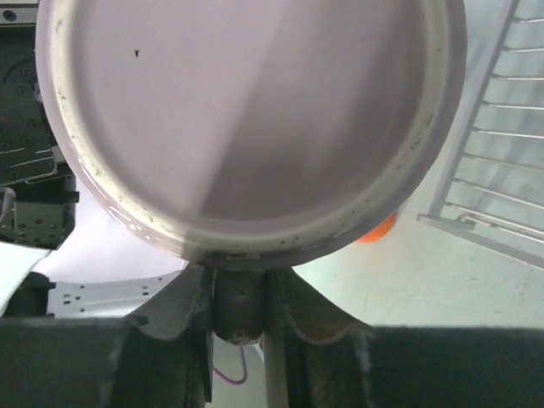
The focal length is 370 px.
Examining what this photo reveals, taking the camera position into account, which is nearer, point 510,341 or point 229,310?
point 510,341

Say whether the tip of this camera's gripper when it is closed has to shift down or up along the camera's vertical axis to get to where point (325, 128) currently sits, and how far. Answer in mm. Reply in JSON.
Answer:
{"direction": "up", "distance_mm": 38}

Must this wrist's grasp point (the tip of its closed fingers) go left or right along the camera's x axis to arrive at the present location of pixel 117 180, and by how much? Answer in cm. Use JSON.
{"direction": "left", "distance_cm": 2.8}

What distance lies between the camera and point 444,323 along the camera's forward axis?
39.4cm

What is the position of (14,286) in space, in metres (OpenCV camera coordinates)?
(-0.274, 0.087, 0.368)

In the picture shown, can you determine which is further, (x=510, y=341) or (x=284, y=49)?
(x=284, y=49)

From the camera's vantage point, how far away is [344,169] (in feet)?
0.338

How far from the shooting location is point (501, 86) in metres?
0.373

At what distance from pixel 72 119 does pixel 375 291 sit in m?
0.439

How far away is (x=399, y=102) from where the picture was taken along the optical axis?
10.1 cm

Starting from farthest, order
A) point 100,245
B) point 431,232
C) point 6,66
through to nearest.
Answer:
point 100,245 → point 431,232 → point 6,66

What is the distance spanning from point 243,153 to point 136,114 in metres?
0.030

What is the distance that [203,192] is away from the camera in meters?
0.099

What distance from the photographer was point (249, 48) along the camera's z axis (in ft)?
0.323

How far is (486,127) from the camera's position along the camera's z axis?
0.381 m

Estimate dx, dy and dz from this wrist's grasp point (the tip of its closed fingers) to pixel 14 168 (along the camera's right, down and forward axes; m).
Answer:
(-0.118, -0.035, 0.026)

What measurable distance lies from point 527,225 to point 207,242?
345mm

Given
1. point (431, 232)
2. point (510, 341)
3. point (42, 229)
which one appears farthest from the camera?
point (431, 232)

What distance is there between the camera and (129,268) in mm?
875

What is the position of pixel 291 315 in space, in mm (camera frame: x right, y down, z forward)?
(4, 23, 75)

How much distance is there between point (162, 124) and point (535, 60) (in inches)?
15.33

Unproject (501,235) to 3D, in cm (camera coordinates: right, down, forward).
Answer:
(21.7, 3.0, 36.1)

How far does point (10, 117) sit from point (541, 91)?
1.370ft

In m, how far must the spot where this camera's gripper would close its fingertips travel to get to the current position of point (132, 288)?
0.432

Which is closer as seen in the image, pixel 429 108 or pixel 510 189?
pixel 429 108

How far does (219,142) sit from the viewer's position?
0.099 meters

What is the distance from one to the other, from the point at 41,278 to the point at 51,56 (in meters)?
0.485
